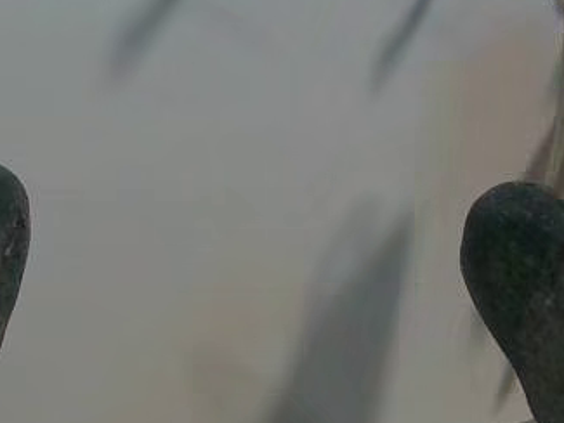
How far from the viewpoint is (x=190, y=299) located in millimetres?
150

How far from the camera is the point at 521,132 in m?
0.186

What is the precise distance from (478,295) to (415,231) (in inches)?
2.94

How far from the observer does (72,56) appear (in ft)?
0.391

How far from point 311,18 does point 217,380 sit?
3.23 inches

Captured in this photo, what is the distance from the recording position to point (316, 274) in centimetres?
16.7

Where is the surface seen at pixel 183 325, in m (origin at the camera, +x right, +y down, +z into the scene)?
(-0.021, 0.024, 0.151)

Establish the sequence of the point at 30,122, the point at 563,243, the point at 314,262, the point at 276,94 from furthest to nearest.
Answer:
the point at 314,262 > the point at 276,94 > the point at 30,122 > the point at 563,243

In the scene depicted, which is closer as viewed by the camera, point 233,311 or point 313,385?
point 233,311

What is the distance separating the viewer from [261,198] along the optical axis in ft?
0.495

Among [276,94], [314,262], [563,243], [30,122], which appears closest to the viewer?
[563,243]

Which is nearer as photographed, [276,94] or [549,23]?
[276,94]

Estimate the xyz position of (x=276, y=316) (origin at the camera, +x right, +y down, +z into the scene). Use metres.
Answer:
(-0.001, 0.023, 0.165)

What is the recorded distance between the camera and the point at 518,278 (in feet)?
0.306

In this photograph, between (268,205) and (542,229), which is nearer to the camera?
(542,229)

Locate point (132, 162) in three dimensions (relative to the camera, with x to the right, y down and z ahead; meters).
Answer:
(-0.028, -0.009, 0.132)

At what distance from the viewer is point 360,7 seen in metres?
0.148

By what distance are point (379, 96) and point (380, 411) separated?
0.087 m

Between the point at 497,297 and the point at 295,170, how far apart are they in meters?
0.064

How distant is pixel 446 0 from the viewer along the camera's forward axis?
0.160m

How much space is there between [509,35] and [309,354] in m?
0.090

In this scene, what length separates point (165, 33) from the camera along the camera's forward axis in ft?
0.418

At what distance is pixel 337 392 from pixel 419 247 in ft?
0.137
